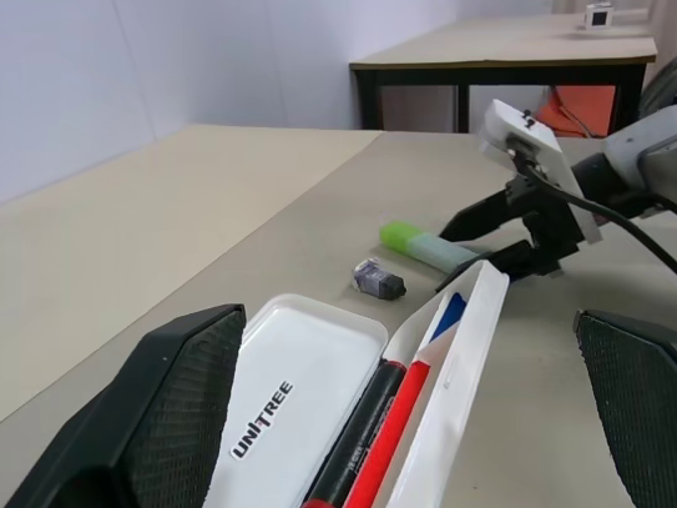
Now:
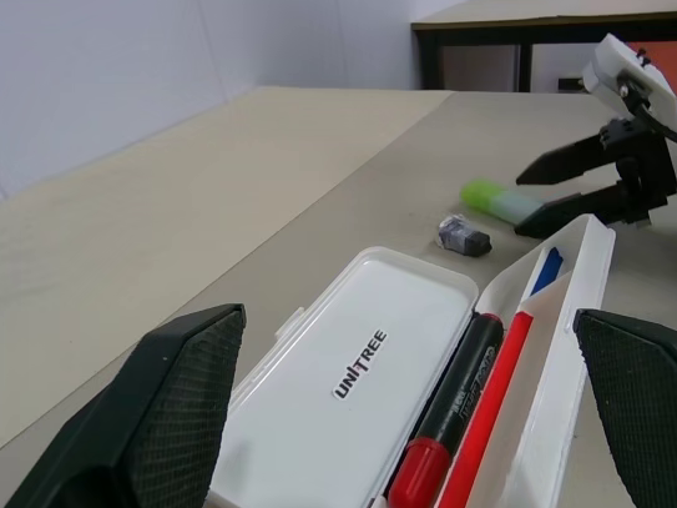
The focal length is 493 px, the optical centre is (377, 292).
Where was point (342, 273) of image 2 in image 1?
[254, 321]
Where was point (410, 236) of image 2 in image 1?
[329, 279]
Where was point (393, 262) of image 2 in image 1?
[307, 308]
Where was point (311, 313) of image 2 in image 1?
hidden
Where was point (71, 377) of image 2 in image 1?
out of view
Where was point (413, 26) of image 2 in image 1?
[351, 66]
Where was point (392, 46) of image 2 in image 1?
[329, 86]
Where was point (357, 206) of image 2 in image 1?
[279, 248]
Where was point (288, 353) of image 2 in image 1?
hidden
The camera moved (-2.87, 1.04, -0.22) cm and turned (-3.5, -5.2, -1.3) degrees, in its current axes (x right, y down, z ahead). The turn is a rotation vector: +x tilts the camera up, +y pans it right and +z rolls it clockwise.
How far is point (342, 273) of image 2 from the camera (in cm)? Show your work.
Same point in image 1: (254, 321)
Lens distortion: small
Corrected for the turn = (254, 321) rotated by (3.5, 5.2, 1.3) degrees = (300, 288)
Disparity in x = 300 - 342 = -42 px
Pixels from centre = 300 - 377 = -77 px
Depth = (focal length * move right - pixels from centre * move ahead) / disparity = (493 * (-2.87) - (-77) * (-0.22)) / (-42) = (-1414.91 - 16.94) / (-42) = -1431.85 / (-42) = 34.1 cm
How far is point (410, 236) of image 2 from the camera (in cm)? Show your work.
Same point in image 1: (329, 279)
Lens distortion: small
Corrected for the turn = (329, 279) rotated by (3.5, 5.2, 1.3) degrees = (374, 248)
Disparity in x = 374 - 410 = -36 px
Pixels from centre = 374 - 377 = -3 px
Depth = (focal length * move right - pixels from centre * move ahead) / disparity = (493 * (-2.87) - (-3) * (-0.22)) / (-36) = (-1414.91 - 0.66) / (-36) = -1415.57 / (-36) = 39.3 cm
